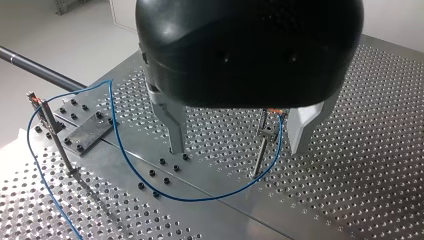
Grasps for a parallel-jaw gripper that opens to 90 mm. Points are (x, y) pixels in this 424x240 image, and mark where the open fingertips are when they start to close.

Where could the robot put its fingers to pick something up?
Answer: [[34, 122], [54, 106]]

